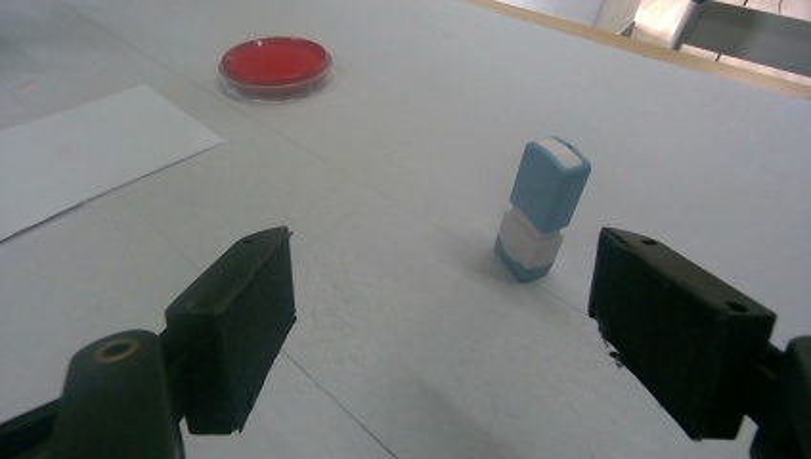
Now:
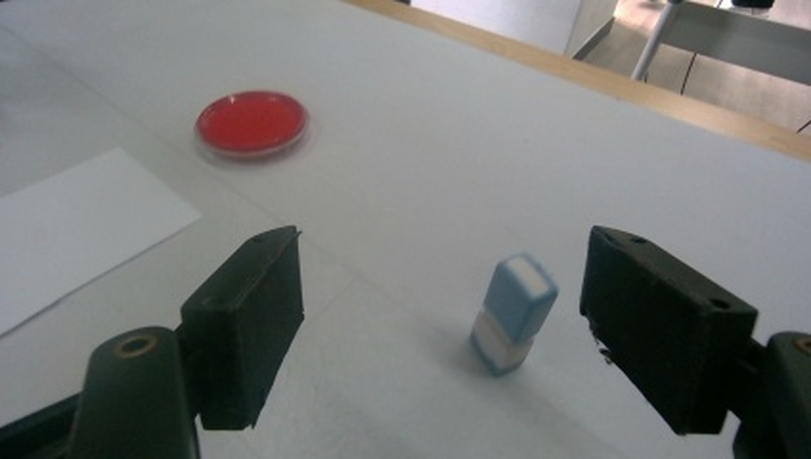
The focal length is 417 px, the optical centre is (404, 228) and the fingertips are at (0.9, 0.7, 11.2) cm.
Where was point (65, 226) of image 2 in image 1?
[88, 146]
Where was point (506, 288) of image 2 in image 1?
[534, 167]
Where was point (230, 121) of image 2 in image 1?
[254, 61]
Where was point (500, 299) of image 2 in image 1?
[527, 186]
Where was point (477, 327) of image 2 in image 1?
[502, 231]
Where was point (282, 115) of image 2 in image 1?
[305, 57]
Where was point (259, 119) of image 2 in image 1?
[282, 60]
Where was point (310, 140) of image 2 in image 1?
[333, 81]
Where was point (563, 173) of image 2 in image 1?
[590, 115]
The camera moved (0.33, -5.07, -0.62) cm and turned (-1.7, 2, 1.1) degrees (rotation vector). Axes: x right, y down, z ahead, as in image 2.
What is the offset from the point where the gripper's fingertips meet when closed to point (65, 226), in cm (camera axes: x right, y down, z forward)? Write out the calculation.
Same point in image 1: (88, 146)
Lens distortion: small
Corrected for the turn = (88, 146) rotated by (1.7, -2, -1.1) degrees = (61, 137)
Shift in y = 137 - 226 = -89 px
Pixels from centre = 137 - 228 = -91 px
Depth = (focal length × move down - pixels from centre × move ahead) / shift = (417 × (-5.07) - (-91) × (-0.62)) / (-89) = (-2114.19 - 56.42) / (-89) = -2170.61 / (-89) = 24.4 cm
Right of the camera ≈ -20.0 cm
Down from the camera ≈ -0.1 cm
Offset = (right, down, depth) - fingertips = (-20.0, -0.1, 24.4) - (0.9, 0.7, 11.2) = (-20.9, -0.8, 13.2) cm
Between the fingers? no
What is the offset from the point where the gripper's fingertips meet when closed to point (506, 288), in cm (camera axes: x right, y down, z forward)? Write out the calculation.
Same point in image 1: (534, 167)
Lens distortion: small
Corrected for the turn = (534, 167) rotated by (1.7, -2, -1.1) degrees = (517, 153)
Shift in y = 153 - 288 = -135 px
Pixels from centre = 153 - 228 = -75 px
Depth = (focal length × move down - pixels from centre × move ahead) / shift = (417 × (-5.07) - (-75) × (-0.62)) / (-135) = (-2114.19 - 46.5) / (-135) = -2160.69 / (-135) = 16.0 cm
Right of the camera = (x - centre x) × depth / focal length = (506 - 404) × 16.0 / 417 = 3.9 cm
Down from the camera = (y - centre y) × depth / focal length = (288 - 228) × 16.0 / 417 = 2.3 cm
Offset = (right, down, depth) - fingertips = (3.9, 2.3, 16.0) - (0.9, 0.7, 11.2) = (3.0, 1.6, 4.8) cm
Between the fingers? no
